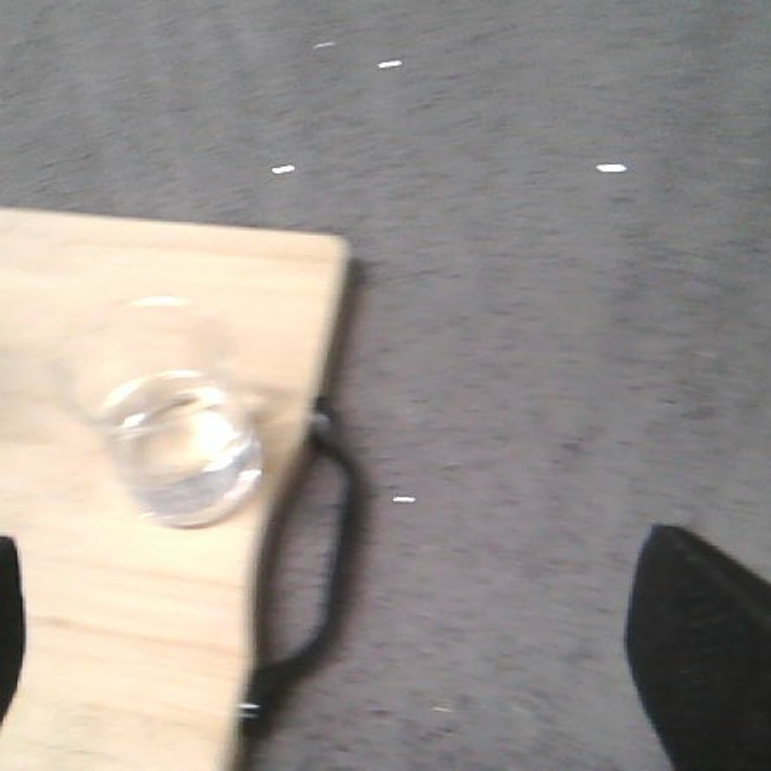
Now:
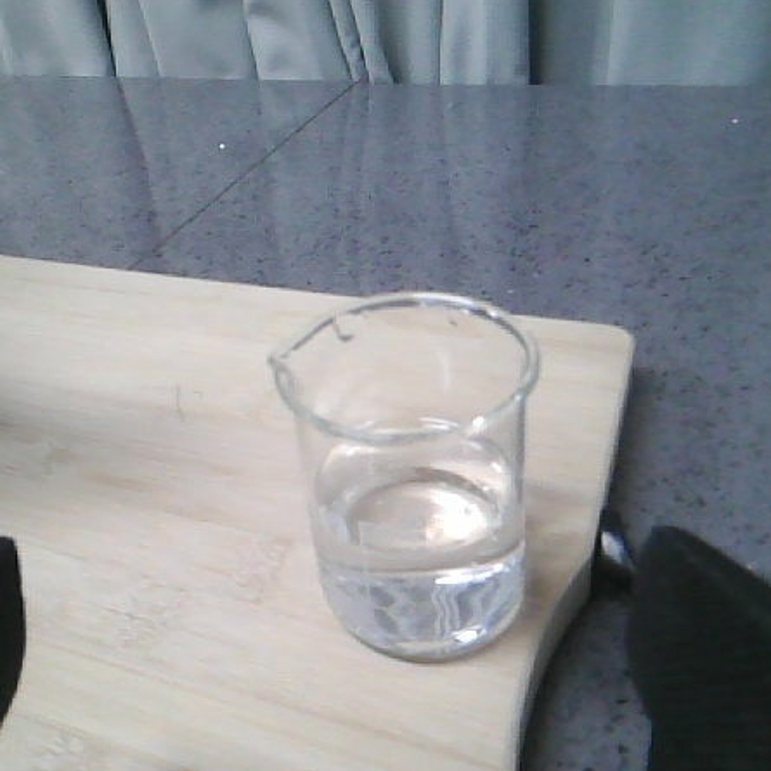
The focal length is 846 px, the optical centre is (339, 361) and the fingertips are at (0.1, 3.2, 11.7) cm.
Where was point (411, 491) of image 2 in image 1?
[170, 420]
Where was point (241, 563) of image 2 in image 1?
[67, 474]
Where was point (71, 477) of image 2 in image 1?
out of view
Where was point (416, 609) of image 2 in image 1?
[187, 497]
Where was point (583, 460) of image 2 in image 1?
[299, 362]
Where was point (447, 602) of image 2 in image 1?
[206, 490]
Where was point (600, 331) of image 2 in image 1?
[318, 243]
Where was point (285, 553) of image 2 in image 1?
[96, 462]
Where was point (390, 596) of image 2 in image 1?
[169, 493]
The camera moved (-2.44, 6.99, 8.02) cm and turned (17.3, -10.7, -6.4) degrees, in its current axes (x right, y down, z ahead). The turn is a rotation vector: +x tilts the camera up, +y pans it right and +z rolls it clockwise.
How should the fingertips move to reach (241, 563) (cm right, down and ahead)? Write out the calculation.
Match in image 1: (67, 474)
Lens distortion: small
Without the rotation = (67, 474) rotated by (-17.3, 10.7, 6.4) degrees = (193, 717)
Disparity in y = 717 - 563 = 154 px
Pixels from centre = 717 - 361 = 356 px
Depth = (focal length * move down - pixels from centre * move ahead) / disparity = (846 * 6.99 - 356 * 8.02) / 154 = (5913.54 - 2855.12) / 154 = 3058.42 / 154 = 19.9 cm
Right of the camera = (x - centre x) * depth / focal length = (241 - 339) * 19.9 / 846 = -2.3 cm
Down from the camera = (y - centre y) * depth / focal length = (563 - 361) * 19.9 / 846 = 4.8 cm
From the fingertips = (right, down, depth) - fingertips = (-2.3, 4.8, 19.9) - (0.1, 3.2, 11.7) = (-2.4, 1.6, 8.2) cm
Is that point where the fingertips would close? no
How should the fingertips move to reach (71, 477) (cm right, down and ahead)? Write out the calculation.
Match in image 1: out of view, so can't triangulate
Depth by eye ~ 23.2 cm
Right of the camera = (x - centre x) * depth / focal length = (71 - 339) * 23.2 / 846 = -7.3 cm
Down from the camera = (y - centre y) * depth / focal length = (477 - 361) * 23.2 / 846 = 3.2 cm
From the fingertips = (right, down, depth) - fingertips = (-7.3, 3.2, 23.2) - (0.1, 3.2, 11.7) = (-7.4, 0.0, 11.5) cm
Is that point where the fingertips would close? no
